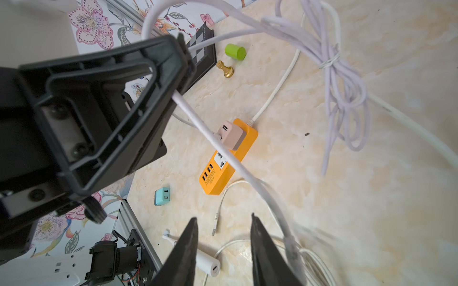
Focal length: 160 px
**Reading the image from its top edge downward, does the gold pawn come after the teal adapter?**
No.

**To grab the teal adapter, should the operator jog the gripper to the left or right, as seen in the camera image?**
Left.

